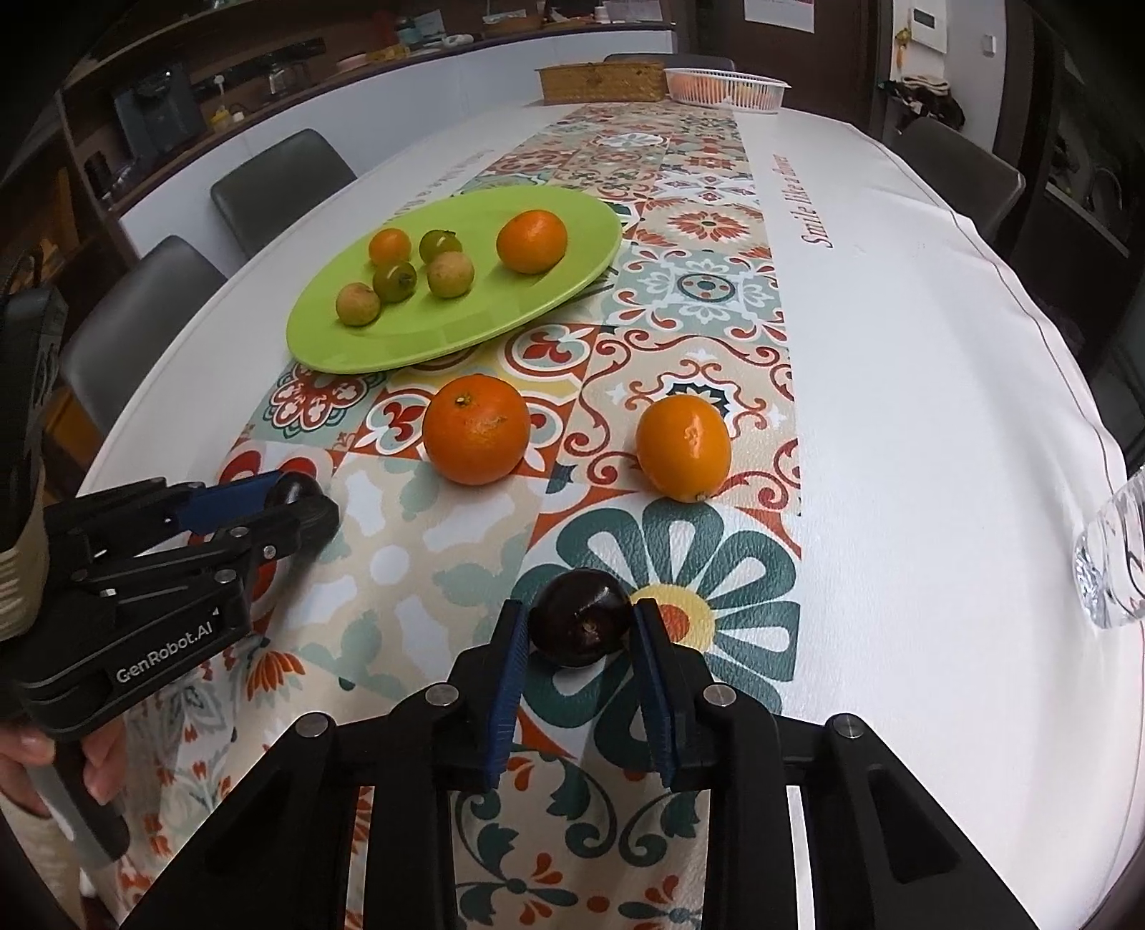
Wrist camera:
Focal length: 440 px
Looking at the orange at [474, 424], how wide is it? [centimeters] 3.8 cm
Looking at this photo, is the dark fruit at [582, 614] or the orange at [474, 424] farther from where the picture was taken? The orange, it's more distant.
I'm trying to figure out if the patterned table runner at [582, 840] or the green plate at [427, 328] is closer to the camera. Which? the patterned table runner
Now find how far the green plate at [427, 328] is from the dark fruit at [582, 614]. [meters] Roughly 0.177 m.
